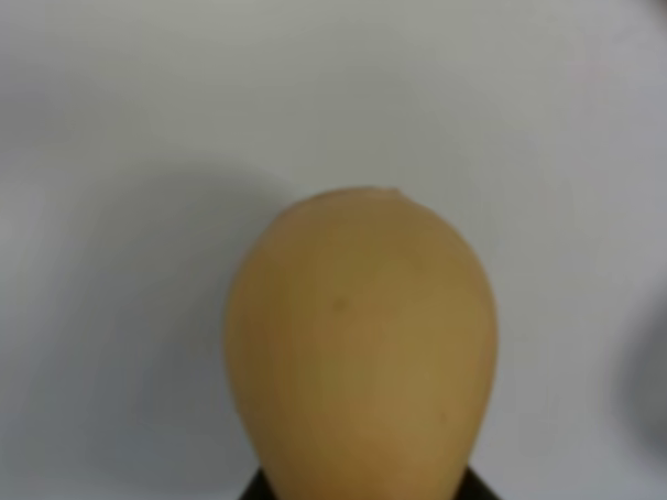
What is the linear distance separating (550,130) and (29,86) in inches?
4.85

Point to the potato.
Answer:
(360,355)

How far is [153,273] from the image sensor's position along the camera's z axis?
17.7 cm

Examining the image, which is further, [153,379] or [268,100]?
[153,379]

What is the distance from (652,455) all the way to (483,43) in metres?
0.130

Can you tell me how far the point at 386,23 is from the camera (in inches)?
5.94

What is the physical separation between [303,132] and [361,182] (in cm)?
1.9

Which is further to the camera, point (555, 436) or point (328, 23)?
point (555, 436)

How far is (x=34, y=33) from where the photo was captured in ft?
0.501

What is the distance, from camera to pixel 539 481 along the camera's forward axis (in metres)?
0.201

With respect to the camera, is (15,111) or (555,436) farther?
(555,436)

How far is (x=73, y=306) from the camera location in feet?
0.593

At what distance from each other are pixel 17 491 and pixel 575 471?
6.62 inches

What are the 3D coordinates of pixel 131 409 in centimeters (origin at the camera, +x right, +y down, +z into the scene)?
(-5.8, 4.6, 19.2)

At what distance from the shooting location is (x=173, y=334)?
0.184m

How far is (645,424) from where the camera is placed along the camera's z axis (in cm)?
19.3

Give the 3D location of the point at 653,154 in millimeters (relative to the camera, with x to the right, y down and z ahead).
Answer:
(77, -23, 162)

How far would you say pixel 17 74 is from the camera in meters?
0.157
